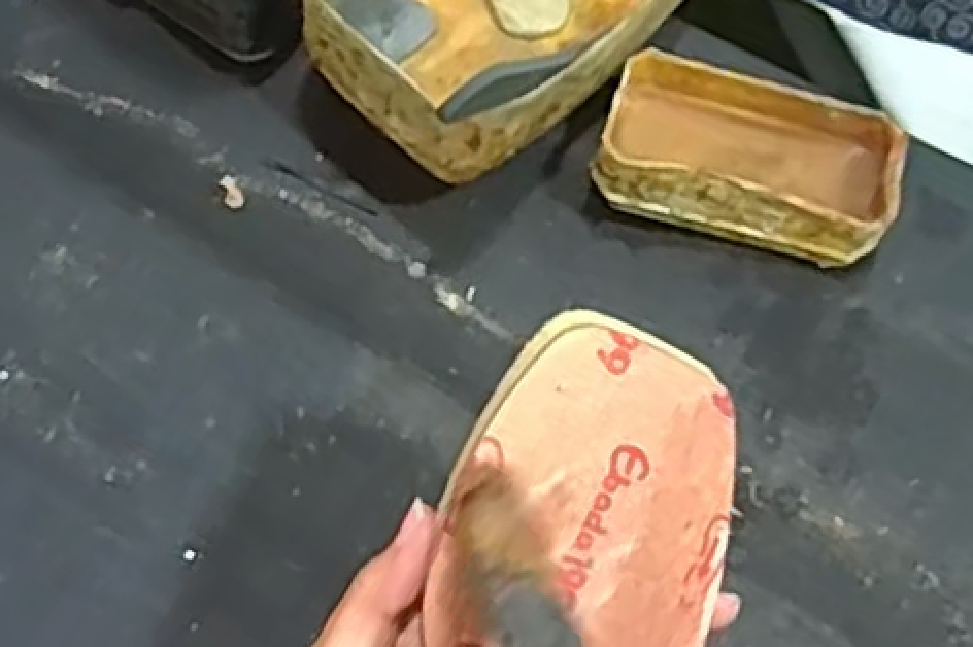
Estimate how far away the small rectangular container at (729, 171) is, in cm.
54.5
